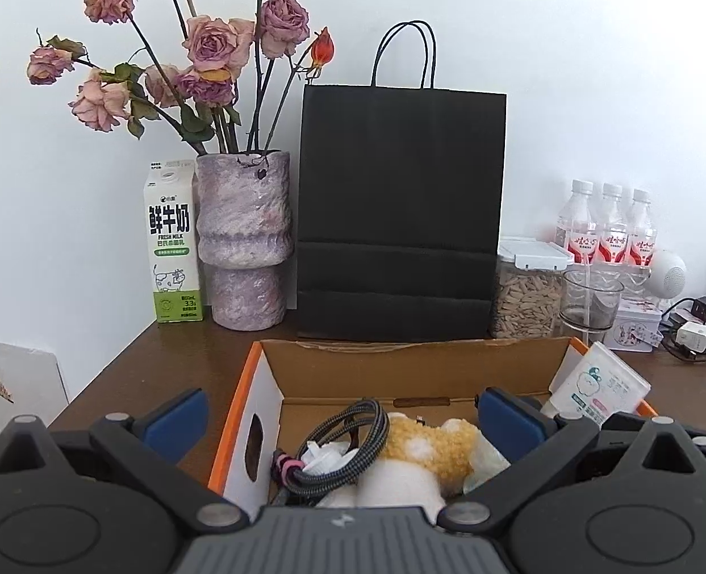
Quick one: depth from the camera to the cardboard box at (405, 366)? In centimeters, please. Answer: 40.6 centimeters
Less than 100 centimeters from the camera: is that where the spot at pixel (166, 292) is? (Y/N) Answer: Y
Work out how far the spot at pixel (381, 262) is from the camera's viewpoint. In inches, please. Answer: 21.0 inches
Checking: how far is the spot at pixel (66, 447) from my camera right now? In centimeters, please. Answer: 7.7 centimeters
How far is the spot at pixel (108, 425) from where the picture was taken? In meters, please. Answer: 0.084 meters
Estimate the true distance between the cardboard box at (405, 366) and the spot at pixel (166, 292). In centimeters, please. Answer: 36.8 centimeters
